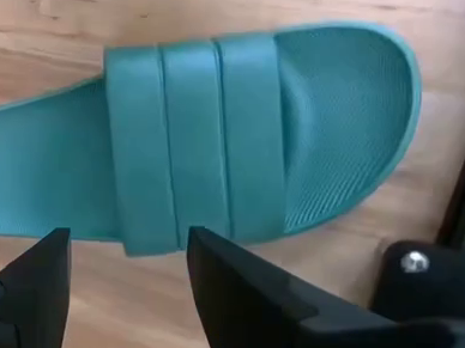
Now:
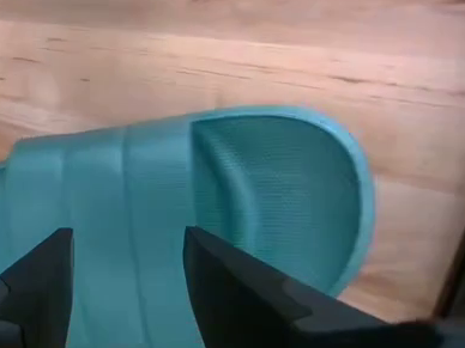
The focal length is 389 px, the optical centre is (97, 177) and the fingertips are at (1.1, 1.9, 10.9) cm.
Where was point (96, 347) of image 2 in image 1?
[181, 242]
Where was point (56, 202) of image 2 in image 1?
[156, 109]
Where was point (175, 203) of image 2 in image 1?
[266, 107]
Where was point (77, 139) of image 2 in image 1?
[172, 46]
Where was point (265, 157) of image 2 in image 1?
[329, 71]
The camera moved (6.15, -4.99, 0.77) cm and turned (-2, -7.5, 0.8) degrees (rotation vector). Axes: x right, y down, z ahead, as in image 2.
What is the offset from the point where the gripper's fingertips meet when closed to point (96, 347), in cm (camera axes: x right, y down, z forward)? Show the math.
Match in image 1: (181, 242)
Lens distortion: small
Without the rotation = (181, 242) rotated by (2, 7.5, -0.8) degrees = (236, 229)
Disparity in x = 236 - 96 = 140 px
Pixels from centre = 236 - 97 = 139 px
Depth = (focal length * move right - pixels from centre * move ahead) / disparity = (389 * 6.15 - 139 * 0.77) / 140 = (2392.35 - 107.03) / 140 = 2285.32 / 140 = 16.3 cm
Right of the camera = (x - centre x) * depth / focal length = (96 - 97) * 16.3 / 389 = 0.0 cm
Down from the camera = (y - centre y) * depth / focal length = (347 - 177) * 16.3 / 389 = 7.1 cm
Offset = (right, down, depth) - fingertips = (0.0, 7.1, 16.3) - (1.1, 1.9, 10.9) = (-1.1, 5.2, 5.4) cm
Is that point where the fingertips would close? no
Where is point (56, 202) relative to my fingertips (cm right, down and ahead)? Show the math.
Match in image 1: (156, 109)
Lens distortion: small
Without the rotation = (156, 109) rotated by (2, 7.5, -0.8) degrees = (209, 91)
Disparity in x = 209 - 56 = 153 px
Pixels from centre = 209 - 97 = 112 px
Depth = (focal length * move right - pixels from centre * move ahead) / disparity = (389 * 6.15 - 112 * 0.77) / 153 = (2392.35 - 86.24) / 153 = 2306.11 / 153 = 15.1 cm
Right of the camera = (x - centre x) * depth / focal length = (56 - 97) * 15.1 / 389 = -1.6 cm
Down from the camera = (y - centre y) * depth / focal length = (202 - 177) * 15.1 / 389 = 1.0 cm
Offset = (right, down, depth) - fingertips = (-1.6, 1.0, 15.1) - (1.1, 1.9, 10.9) = (-2.7, -0.9, 4.2) cm
Is that point where the fingertips would close? no
